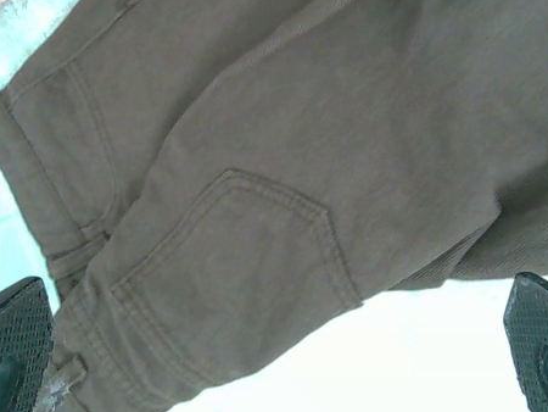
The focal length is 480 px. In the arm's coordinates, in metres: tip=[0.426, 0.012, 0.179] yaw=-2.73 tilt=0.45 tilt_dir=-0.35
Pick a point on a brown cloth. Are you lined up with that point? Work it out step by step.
Brown cloth: at (364, 74)
Where the gripper would land: (382, 148)
Error right in the picture ≈ -0.011 m
Error up in the picture ≈ 0.038 m
Picture right, in the arm's axes = (cos(yaw), sin(yaw)) = (cos(-2.73), sin(-2.73)) = (-0.916, -0.400)
Picture up, in the arm's axes = (-sin(yaw), cos(yaw)) = (0.400, -0.916)
Move = error right × picture right + error up × picture up = -0.011 × (-0.916, -0.400) + 0.038 × (0.400, -0.916) = (0.025, -0.030) m
New position = tip + move = (0.426, 0.012) + (0.025, -0.030) = (0.451, -0.018) m
Distance to move = √(0.025² + (-0.030)²) = 0.039 m
Lined up (within 0.02 m)? 0.039 ≥ 0.02, so no
